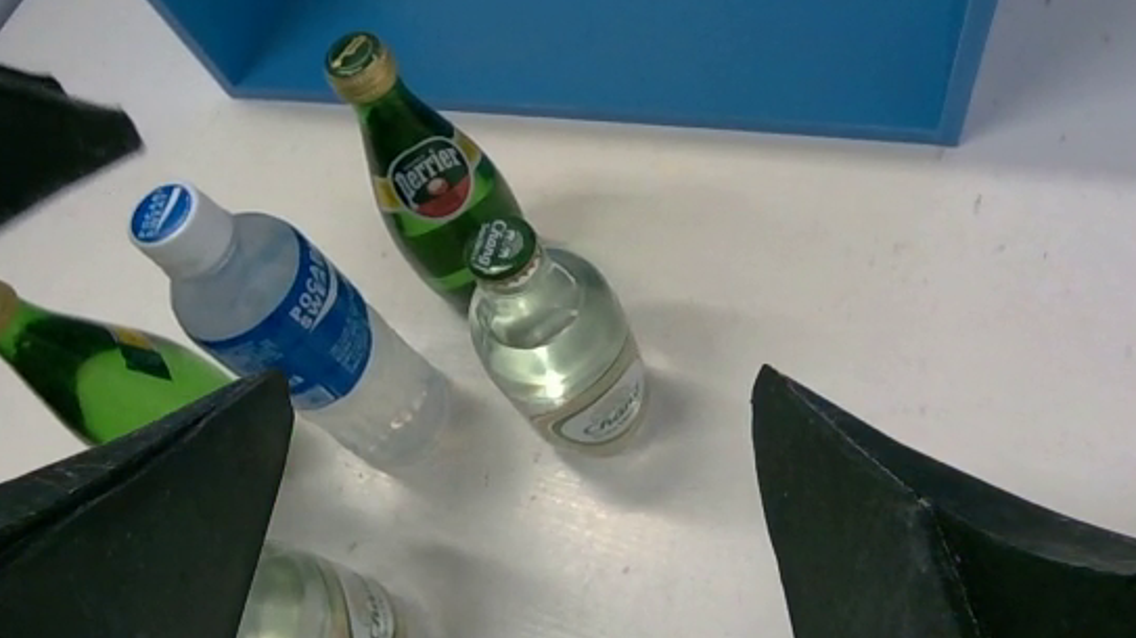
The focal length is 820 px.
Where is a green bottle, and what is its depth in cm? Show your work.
Location: (107, 379)
Edge pixels: (55, 413), (88, 320)
Size in the image = √((88 - 55)² + (413 - 320)²) = 99 px
Physical size ≈ 4.3 cm
Distance from the camera = focal length · physical size / size in the image = 820 · 4.3 / 99 = 35.6 cm
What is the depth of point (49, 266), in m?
0.59
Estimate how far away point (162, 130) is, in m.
0.63
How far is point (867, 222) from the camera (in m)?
0.45
